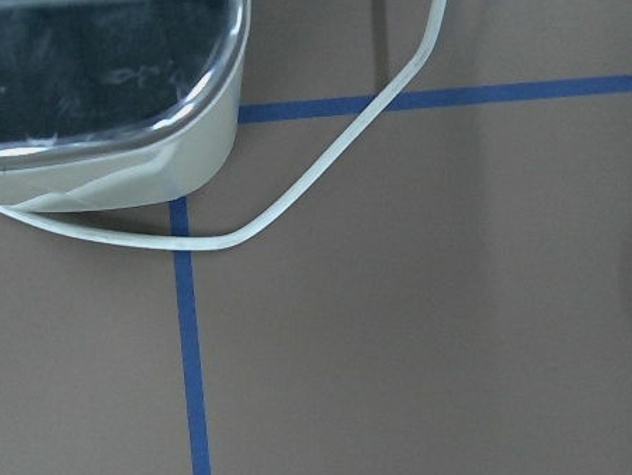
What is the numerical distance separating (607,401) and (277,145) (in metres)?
0.241

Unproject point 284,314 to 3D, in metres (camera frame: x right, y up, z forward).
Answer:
(-0.018, -0.043, 0.365)

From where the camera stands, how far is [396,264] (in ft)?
1.229

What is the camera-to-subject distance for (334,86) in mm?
372

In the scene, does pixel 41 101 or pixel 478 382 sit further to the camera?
pixel 478 382

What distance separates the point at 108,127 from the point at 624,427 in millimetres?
347

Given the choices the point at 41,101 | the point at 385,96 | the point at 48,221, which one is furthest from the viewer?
the point at 385,96

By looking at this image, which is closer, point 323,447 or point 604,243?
point 323,447

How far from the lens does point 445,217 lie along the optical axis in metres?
0.379

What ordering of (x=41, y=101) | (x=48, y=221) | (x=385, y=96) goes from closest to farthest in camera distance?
(x=41, y=101) → (x=48, y=221) → (x=385, y=96)

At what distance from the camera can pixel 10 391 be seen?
34.4 centimetres

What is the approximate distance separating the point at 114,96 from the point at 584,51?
30.7cm

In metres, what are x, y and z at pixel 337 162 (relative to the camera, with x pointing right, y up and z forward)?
(0.012, 0.042, 0.371)

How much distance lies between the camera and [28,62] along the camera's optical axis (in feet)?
0.572

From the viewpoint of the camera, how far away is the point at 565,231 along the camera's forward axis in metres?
0.388

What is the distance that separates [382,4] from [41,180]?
0.229m

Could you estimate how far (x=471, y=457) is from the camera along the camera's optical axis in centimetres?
37.7

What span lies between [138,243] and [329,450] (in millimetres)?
158

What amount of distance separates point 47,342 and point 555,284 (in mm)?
289

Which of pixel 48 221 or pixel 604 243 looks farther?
pixel 604 243

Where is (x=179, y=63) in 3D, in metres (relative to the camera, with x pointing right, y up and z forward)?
(-0.038, 0.048, 0.181)

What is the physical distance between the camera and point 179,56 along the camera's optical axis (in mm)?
181

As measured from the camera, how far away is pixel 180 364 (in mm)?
357
